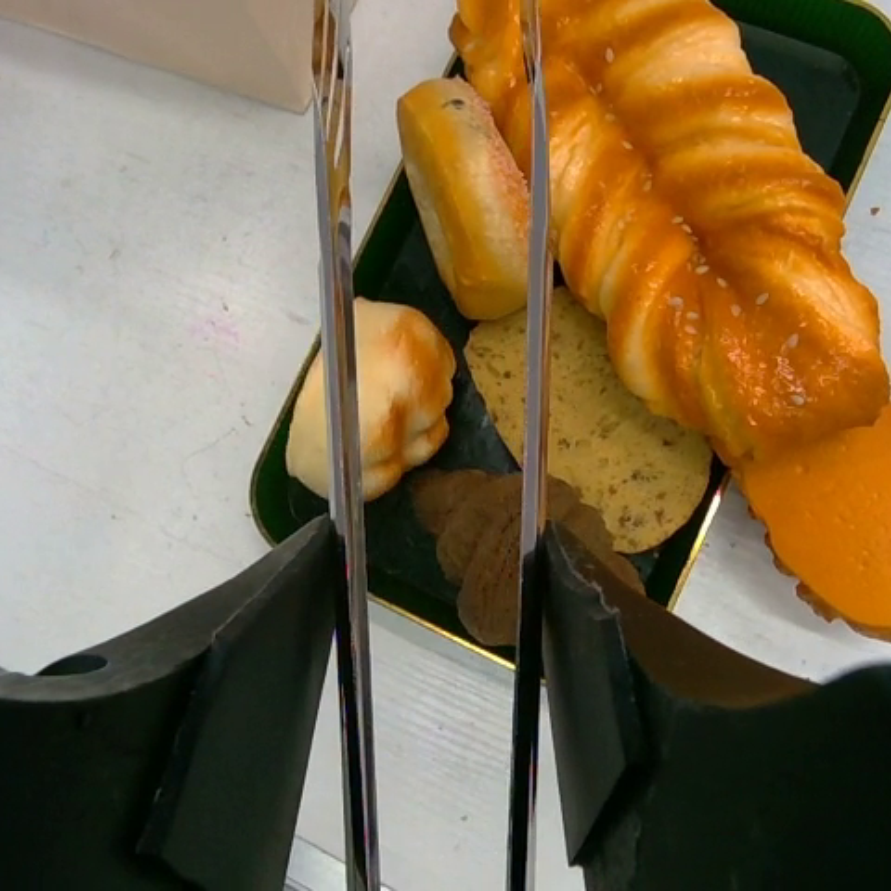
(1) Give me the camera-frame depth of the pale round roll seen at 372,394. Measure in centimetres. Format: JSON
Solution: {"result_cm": 25.4}
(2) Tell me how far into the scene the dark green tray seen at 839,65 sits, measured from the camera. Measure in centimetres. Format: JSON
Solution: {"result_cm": 32.1}
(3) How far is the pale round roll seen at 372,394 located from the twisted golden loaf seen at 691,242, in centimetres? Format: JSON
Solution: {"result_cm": 12.2}
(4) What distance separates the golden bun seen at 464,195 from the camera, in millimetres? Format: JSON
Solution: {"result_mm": 257}
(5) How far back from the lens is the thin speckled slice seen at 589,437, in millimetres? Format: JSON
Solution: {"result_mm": 292}
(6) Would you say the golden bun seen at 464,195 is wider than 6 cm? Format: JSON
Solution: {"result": false}
